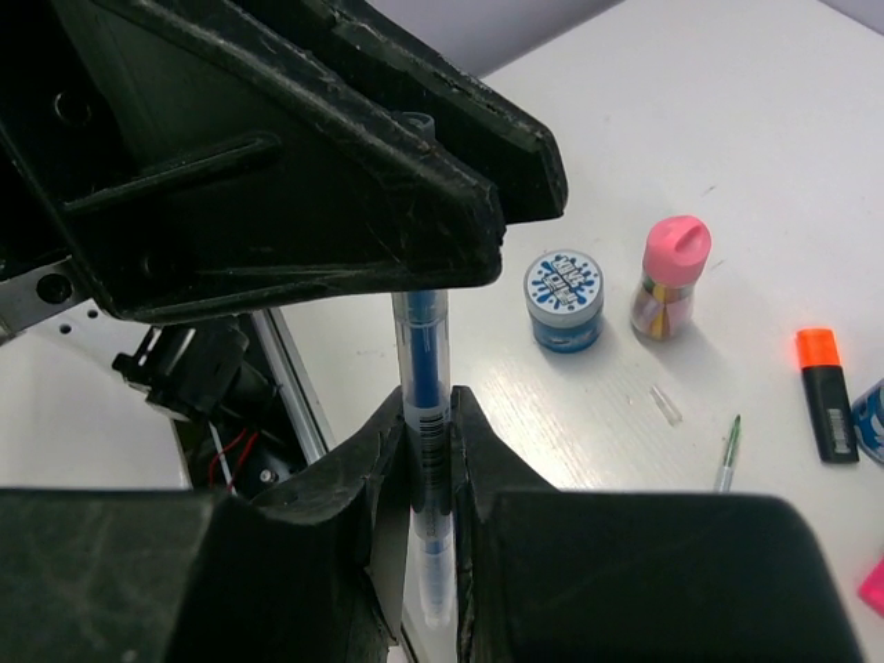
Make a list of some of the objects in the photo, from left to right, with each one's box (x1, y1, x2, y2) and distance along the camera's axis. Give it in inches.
1. blue paint jar: [525, 250, 604, 354], 17.0 in
2. pink capped bottle: [631, 215, 711, 340], 14.2 in
3. pink object: [644, 215, 711, 287], 14.2 in
4. black orange highlighter: [796, 329, 859, 464], 16.1 in

